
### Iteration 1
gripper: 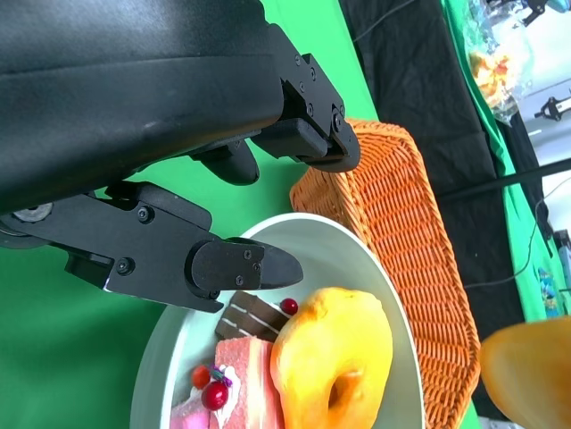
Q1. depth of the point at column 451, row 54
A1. ~82.7 cm

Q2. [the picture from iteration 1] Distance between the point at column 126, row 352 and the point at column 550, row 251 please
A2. ~125.3 cm

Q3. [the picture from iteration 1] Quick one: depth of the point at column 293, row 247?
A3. ~28.0 cm


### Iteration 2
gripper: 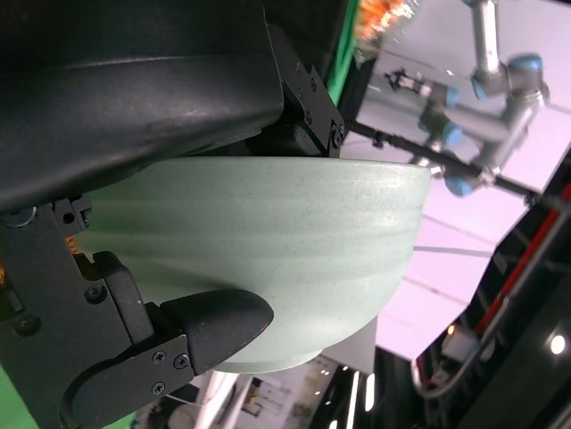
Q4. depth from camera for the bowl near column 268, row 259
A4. ~9.5 cm

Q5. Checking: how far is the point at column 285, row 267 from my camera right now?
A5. ~9.7 cm

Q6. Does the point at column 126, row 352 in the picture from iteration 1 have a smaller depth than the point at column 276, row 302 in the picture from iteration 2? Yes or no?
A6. No

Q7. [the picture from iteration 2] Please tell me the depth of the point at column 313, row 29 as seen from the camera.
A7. ~75.6 cm

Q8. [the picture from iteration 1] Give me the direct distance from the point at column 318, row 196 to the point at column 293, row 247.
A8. ~6.4 cm

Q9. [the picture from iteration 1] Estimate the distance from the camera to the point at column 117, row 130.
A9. ~6.7 cm

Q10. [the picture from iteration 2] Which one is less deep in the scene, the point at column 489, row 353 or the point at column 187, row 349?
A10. The point at column 187, row 349

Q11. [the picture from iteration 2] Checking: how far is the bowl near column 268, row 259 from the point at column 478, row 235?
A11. ~187.0 cm

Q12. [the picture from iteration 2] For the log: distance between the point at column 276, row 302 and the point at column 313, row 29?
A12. ~78.4 cm

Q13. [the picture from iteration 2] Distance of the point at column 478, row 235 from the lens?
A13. ~171.6 cm

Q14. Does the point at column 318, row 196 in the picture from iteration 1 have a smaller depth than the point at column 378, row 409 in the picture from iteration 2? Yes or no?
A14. Yes

